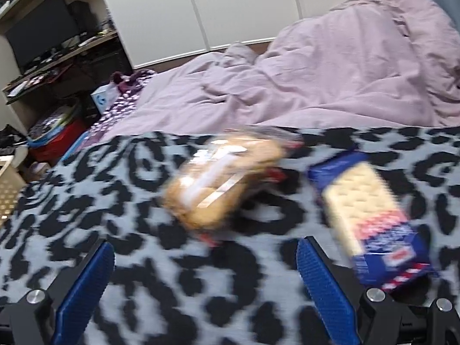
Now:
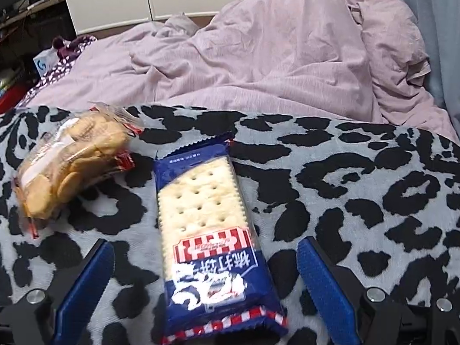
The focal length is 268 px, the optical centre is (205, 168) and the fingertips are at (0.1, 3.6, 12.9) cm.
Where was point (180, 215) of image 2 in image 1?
[348, 207]
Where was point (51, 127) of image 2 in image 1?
[180, 150]
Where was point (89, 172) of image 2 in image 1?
[252, 183]
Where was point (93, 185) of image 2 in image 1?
[250, 196]
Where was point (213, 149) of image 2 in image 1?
[355, 156]
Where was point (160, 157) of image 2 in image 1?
[303, 168]
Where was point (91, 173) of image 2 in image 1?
[251, 185]
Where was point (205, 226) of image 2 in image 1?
[370, 212]
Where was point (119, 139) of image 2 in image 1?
[277, 153]
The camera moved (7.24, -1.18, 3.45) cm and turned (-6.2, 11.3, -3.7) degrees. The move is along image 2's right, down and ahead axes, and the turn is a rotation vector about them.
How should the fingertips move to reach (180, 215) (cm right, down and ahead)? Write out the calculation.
Match in image 1: (348, 207)
Lens distortion: too large to triangulate
Depth by eye ≈ 13.5 cm
Right of the camera = (x - centre x) * depth / focal length = (180 - 205) * 13.5 / 268 = -1.3 cm
Down from the camera = (y - centre y) * depth / focal length = (215 - 168) * 13.5 / 268 = 2.4 cm
Offset = (right, down, depth) - fingertips = (-1.3, 2.4, 13.5) - (0.1, 3.6, 12.9) = (-1.4, -1.2, 0.6) cm
Between the fingers? maybe
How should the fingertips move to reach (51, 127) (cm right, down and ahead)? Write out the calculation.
Match in image 1: (180, 150)
Lens distortion: too large to triangulate
Depth by eye ≈ 23.0 cm
Right of the camera ≈ -15.2 cm
Down from the camera ≈ -4.0 cm
Offset = (right, down, depth) - fingertips = (-15.2, -4.0, 23.0) - (0.1, 3.6, 12.9) = (-15.3, -7.6, 10.1) cm
Between the fingers? no
